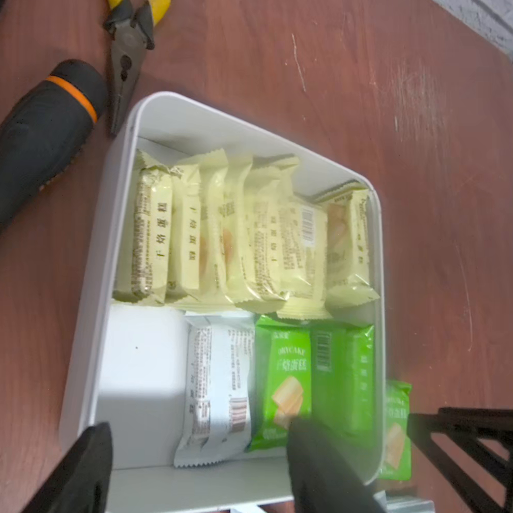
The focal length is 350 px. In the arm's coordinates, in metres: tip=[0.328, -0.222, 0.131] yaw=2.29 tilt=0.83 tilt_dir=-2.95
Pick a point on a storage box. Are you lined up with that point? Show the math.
Storage box: at (93, 347)
Spot straight below the gripper: (104, 373)
Error right in the picture: about -0.017 m
Error up in the picture: about 0.017 m
Picture right, in the arm's axes = (cos(yaw), sin(yaw)) = (cos(2.29), sin(2.29)) = (-0.659, 0.752)
Picture up, in the arm's axes = (-sin(yaw), cos(yaw)) = (-0.752, -0.659)
Move = error right * picture right + error up * picture up = -0.017 * (-0.659, 0.752) + 0.017 * (-0.752, -0.659) = (-0.002, -0.024) m
New position = tip + move = (0.328, -0.222) + (-0.002, -0.024) = (0.326, -0.246) m
Length of the move = sqrt((-0.002)^2 + (-0.024)^2) = 0.024 m
Lined up (within 0.02 m)? 0.024 >= 0.02, so no
